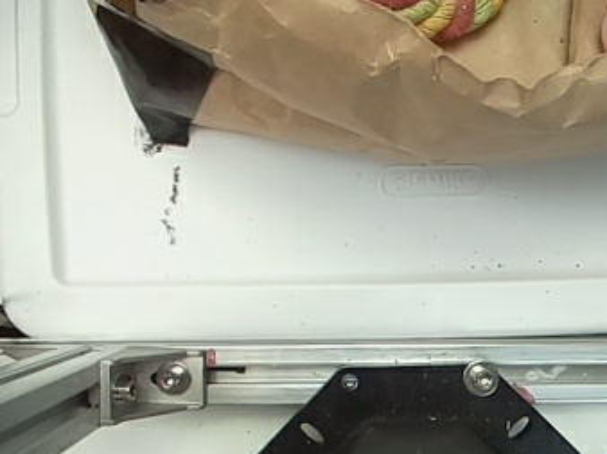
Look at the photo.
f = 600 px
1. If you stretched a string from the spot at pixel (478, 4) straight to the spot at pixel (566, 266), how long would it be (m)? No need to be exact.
0.13
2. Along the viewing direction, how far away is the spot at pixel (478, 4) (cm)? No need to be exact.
27
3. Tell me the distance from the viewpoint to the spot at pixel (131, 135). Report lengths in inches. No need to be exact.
12
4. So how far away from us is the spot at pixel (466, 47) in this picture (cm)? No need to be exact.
28
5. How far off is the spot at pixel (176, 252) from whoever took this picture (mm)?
285
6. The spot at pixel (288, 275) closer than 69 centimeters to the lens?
Yep
